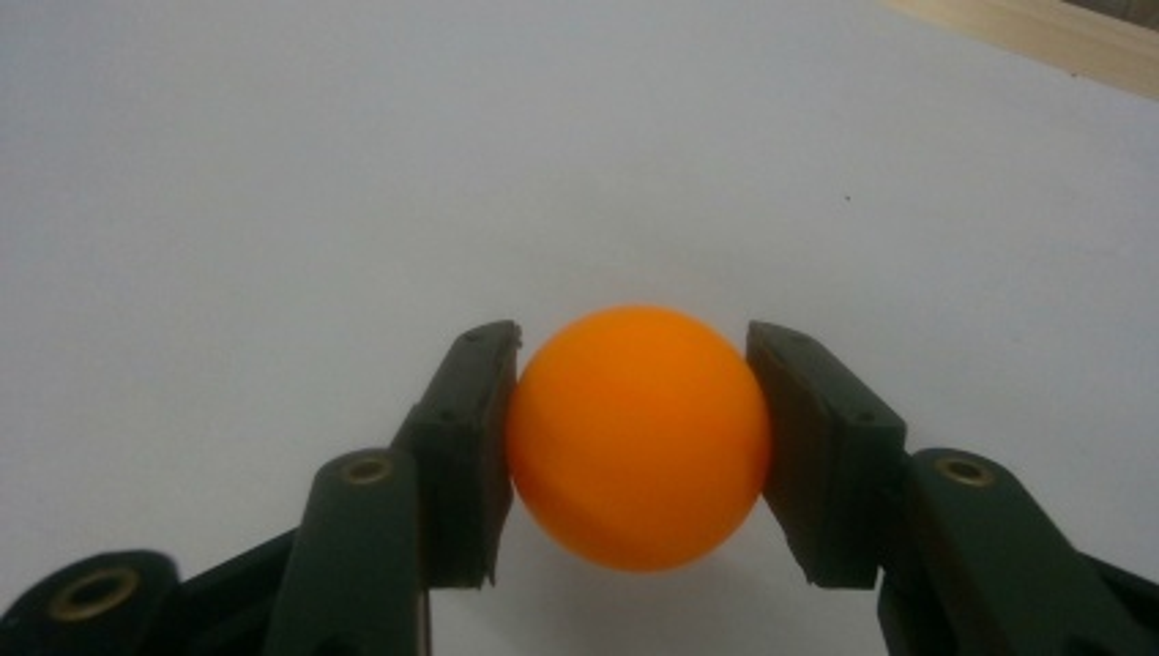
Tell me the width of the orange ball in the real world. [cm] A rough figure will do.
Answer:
The orange ball: about 4 centimeters.
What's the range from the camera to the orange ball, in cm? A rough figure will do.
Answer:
8 centimeters.
